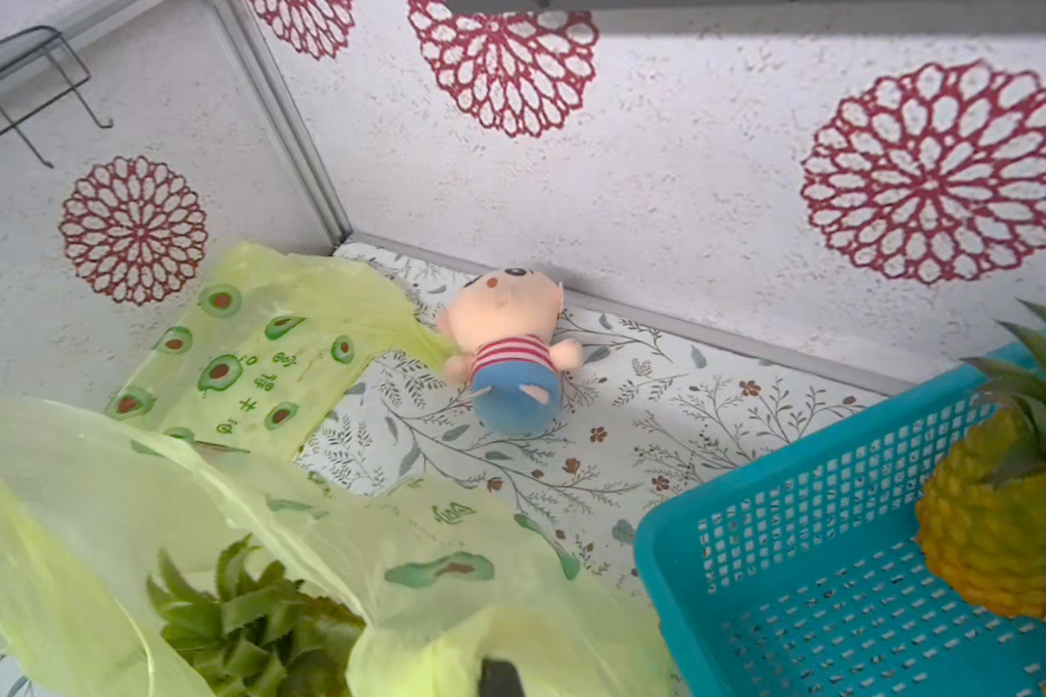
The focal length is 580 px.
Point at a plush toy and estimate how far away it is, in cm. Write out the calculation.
Location: (500, 316)
Edge pixels: (484, 274), (538, 432)
Size in the image = sqrt((538 - 484)^2 + (432 - 274)^2) = 167 px
Real size: about 15.9 cm
Distance = focal length * real size / size in the image = 580 * 15.9 / 167 = 55.2 cm
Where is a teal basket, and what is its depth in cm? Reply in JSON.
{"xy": [863, 687], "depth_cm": 38.7}
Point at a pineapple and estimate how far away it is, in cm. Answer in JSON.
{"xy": [1042, 499], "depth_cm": 31.8}
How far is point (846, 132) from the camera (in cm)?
43.4
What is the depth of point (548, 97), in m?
0.56
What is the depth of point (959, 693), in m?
0.37
